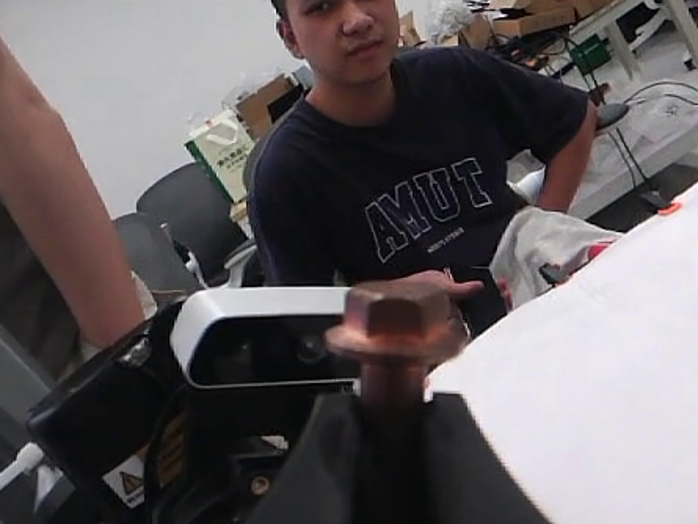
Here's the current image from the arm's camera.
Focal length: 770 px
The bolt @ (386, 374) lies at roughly 10.4 centimetres from the camera.
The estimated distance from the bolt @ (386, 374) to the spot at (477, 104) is 117.5 centimetres.
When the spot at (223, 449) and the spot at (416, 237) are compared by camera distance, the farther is the spot at (416, 237).
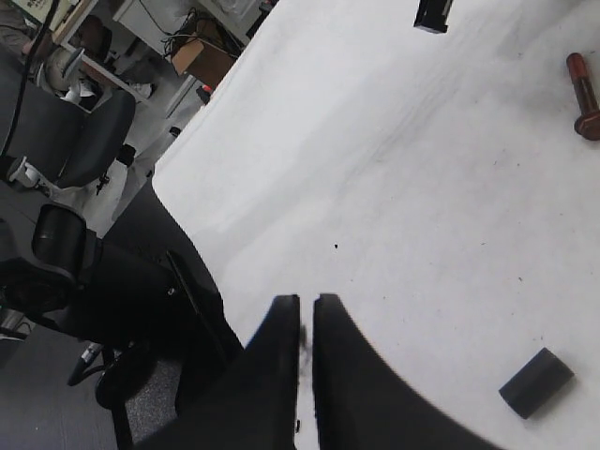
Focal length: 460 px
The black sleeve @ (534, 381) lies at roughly 23.2 centimetres from the camera.
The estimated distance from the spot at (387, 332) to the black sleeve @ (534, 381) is 10.1 centimetres.
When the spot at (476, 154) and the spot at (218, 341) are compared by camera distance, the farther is the spot at (218, 341).
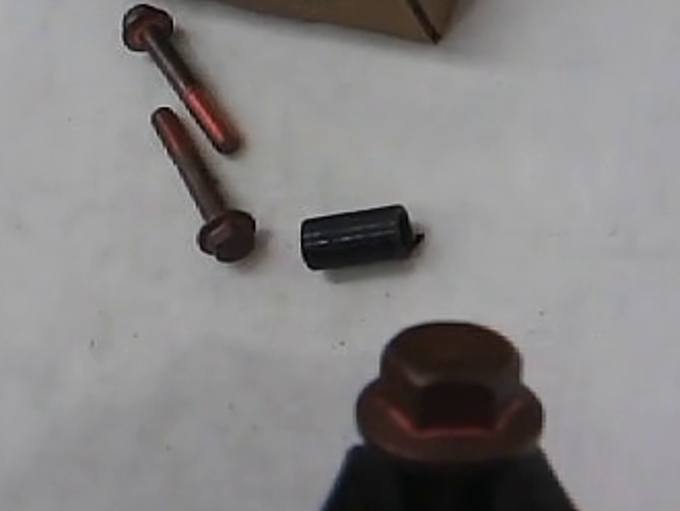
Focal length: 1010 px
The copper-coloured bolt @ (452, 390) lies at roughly 9.7 centimetres from the camera.
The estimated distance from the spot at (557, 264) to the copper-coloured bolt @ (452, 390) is 22.6 centimetres.
